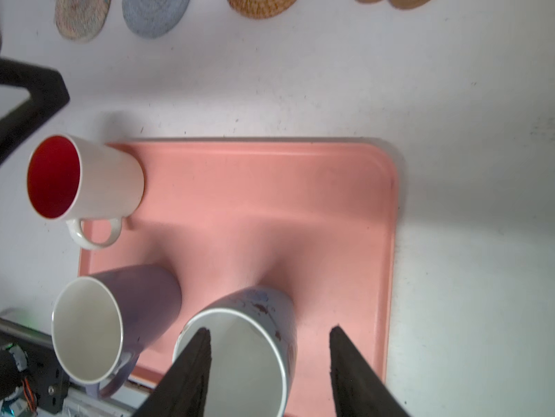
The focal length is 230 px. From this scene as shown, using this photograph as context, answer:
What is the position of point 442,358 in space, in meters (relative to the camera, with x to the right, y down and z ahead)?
(0.147, 0.125, 0.216)

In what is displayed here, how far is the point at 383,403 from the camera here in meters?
0.061

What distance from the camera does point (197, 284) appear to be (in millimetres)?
274

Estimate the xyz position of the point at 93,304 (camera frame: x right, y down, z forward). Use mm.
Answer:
(-191, 92, 234)

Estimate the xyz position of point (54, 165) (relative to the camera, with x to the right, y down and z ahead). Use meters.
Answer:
(-0.254, -0.046, 0.254)

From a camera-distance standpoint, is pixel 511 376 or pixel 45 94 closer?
pixel 45 94

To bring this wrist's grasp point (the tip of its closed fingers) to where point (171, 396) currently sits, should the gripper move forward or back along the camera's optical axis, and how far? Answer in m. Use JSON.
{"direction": "back", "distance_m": 0.034}

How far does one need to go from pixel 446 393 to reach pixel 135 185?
0.375 metres

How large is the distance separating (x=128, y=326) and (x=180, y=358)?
16.7 centimetres

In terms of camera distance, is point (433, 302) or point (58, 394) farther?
point (58, 394)

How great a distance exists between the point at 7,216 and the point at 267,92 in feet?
1.526

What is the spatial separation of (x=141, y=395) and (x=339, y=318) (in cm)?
26.7

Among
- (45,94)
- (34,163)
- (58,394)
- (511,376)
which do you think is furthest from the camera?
(58,394)

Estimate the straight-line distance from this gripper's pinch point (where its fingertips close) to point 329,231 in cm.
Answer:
15.7

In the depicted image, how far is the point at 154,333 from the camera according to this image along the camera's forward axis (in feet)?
0.765

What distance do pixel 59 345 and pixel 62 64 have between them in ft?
1.238

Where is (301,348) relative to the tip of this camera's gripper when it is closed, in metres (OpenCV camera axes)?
(0.028, 0.084, 0.147)

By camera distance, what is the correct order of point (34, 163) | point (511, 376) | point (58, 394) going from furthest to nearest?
point (58, 394)
point (34, 163)
point (511, 376)

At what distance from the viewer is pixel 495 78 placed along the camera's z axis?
0.700ft

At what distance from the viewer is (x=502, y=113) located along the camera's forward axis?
0.693 ft

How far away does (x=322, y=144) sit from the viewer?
234 millimetres

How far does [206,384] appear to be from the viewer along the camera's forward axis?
0.090m

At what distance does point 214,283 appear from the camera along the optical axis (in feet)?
0.883

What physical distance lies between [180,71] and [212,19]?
7.1 cm

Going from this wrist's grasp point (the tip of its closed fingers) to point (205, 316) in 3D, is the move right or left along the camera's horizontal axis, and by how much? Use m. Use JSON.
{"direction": "left", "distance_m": 0.046}

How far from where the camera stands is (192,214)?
0.914 feet
